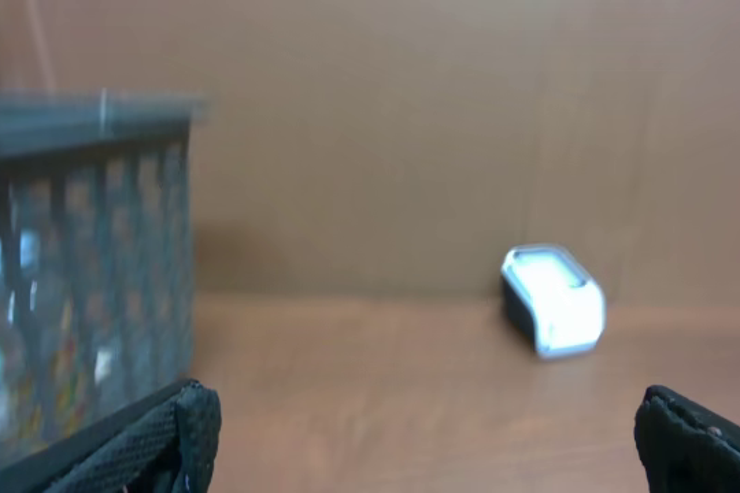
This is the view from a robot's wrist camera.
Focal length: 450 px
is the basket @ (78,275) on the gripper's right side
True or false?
false

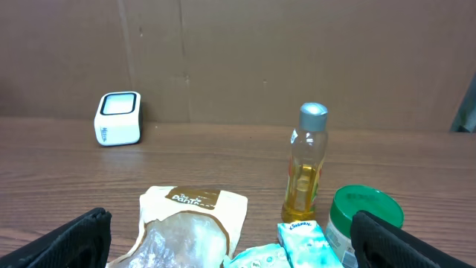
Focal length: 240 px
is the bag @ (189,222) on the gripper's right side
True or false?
false

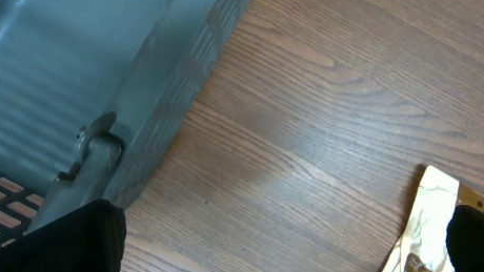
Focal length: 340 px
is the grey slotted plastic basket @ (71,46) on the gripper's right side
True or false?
false

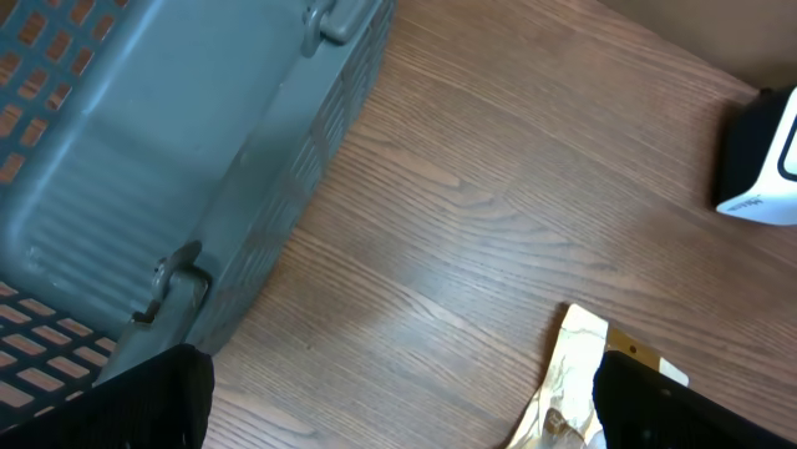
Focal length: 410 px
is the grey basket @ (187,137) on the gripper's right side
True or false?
false

